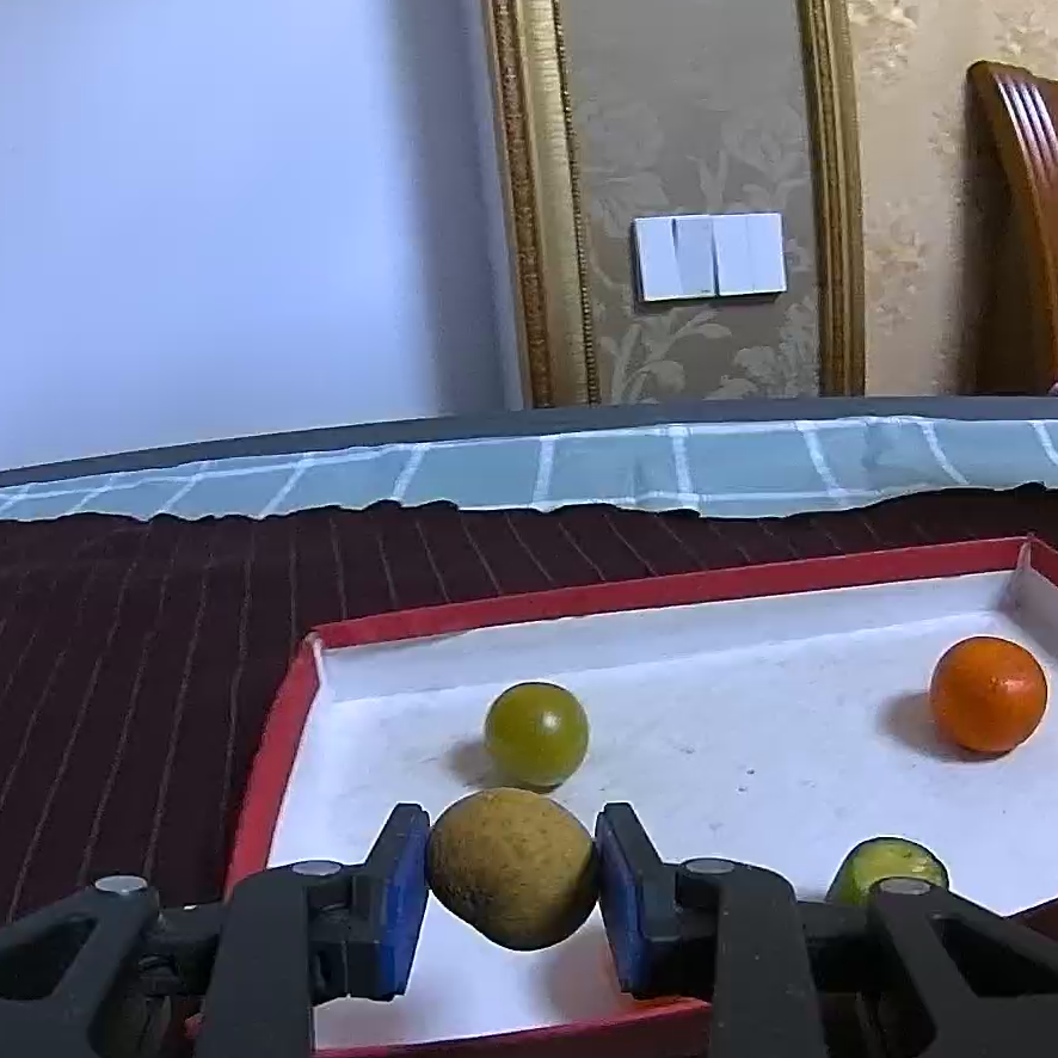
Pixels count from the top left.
will need to grip the tan round fruit located at (510, 859), how wide is it
(Unit: cm) No need to be exact.
Answer: 3 centimetres
In terms of depth, which comes first from the camera: the green round fruit located at (536, 724) or the tan round fruit located at (510, 859)?
(1) the tan round fruit (2) the green round fruit
Answer: 1
How far are the green round fruit located at (536, 724) and the tan round fruit located at (510, 859) from each other?
(1) 8 centimetres (2) 14 centimetres
Answer: 2
